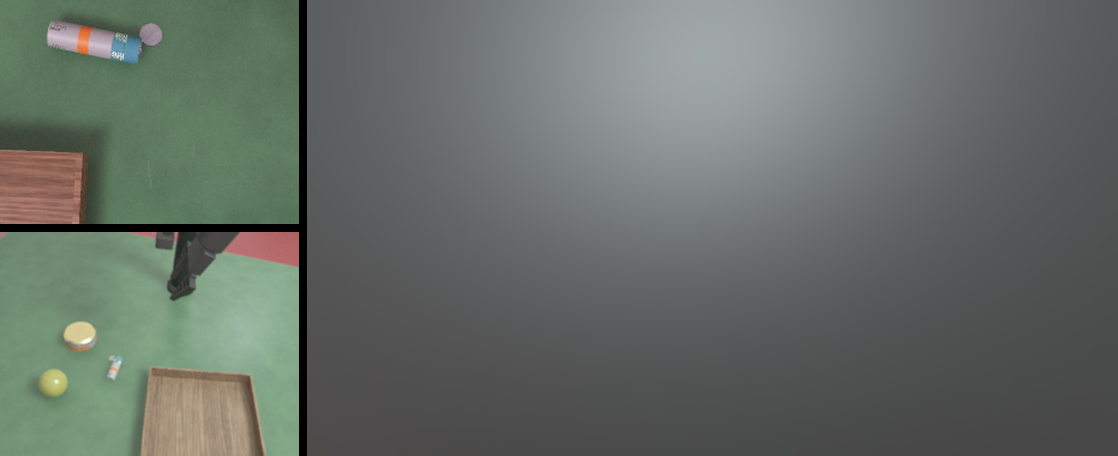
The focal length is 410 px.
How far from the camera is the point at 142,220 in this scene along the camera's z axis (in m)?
0.321

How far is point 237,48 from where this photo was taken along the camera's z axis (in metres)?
0.346

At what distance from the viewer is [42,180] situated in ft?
1.055

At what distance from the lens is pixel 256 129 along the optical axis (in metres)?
0.335

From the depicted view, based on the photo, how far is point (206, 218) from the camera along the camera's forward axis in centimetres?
32.3

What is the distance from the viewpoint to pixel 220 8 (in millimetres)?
351

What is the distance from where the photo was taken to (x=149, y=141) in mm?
331

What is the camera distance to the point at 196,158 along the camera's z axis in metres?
0.330
